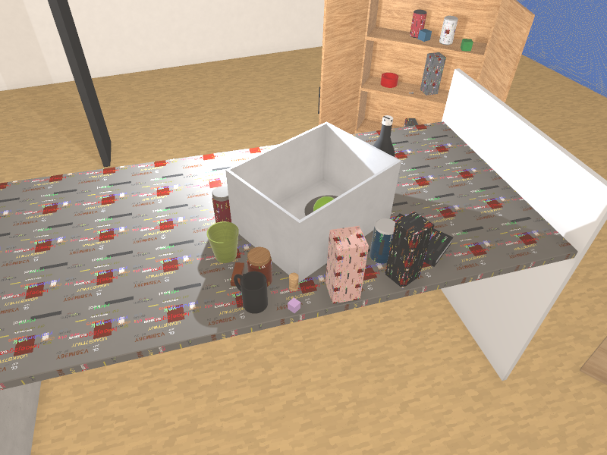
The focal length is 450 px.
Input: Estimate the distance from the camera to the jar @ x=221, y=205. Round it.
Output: About 133 centimetres
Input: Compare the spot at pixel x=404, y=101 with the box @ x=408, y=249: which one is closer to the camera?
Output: The box @ x=408, y=249
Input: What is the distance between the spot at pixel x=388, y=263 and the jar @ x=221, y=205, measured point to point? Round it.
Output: About 51 centimetres
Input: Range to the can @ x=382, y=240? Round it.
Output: About 123 centimetres
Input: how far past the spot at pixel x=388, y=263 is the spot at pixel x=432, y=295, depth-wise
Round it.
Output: About 93 centimetres
